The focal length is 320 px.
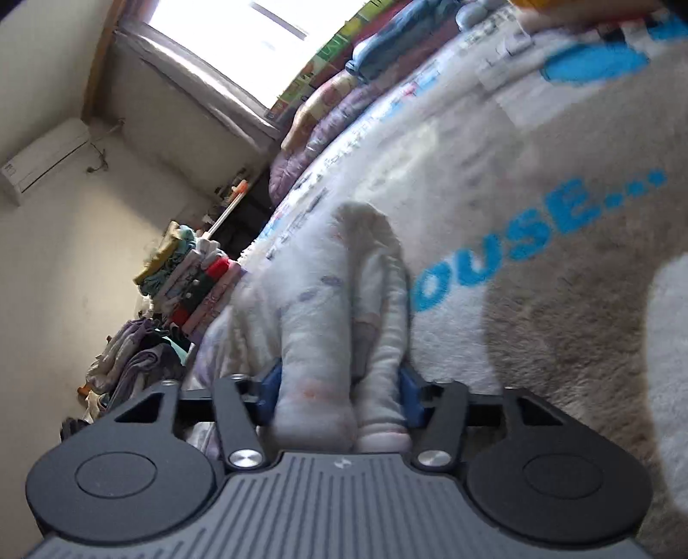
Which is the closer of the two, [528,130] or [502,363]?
[502,363]

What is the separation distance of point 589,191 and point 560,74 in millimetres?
163

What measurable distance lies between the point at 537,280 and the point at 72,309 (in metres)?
2.124

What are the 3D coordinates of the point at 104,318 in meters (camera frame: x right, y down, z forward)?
(-1.419, 0.161, 1.532)

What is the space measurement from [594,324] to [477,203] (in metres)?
0.117

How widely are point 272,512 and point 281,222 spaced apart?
0.908 m

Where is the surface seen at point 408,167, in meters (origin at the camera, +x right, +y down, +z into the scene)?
(0.071, -0.131, 0.315)

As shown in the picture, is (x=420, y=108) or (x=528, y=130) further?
(x=420, y=108)

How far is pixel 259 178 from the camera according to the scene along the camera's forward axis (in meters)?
1.967

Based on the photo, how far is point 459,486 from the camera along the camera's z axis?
49mm

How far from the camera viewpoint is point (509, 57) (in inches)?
10.88

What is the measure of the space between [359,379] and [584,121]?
18.7cm

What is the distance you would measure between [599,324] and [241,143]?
7.120 ft

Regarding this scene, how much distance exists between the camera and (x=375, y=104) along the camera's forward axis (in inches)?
40.58

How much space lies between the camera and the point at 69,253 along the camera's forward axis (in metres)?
1.480

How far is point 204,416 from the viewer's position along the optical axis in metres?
0.081

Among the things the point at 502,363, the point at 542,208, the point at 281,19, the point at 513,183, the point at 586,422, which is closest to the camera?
the point at 586,422

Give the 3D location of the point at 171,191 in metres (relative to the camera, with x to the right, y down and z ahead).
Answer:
(-1.306, -0.771, 2.134)

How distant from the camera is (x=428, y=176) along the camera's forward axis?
0.854 ft

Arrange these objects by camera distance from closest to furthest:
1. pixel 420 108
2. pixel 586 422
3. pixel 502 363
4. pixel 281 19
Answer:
pixel 586 422, pixel 502 363, pixel 420 108, pixel 281 19

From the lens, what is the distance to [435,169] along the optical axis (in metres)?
0.259

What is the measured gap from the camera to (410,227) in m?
0.233

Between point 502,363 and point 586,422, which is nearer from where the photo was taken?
point 586,422
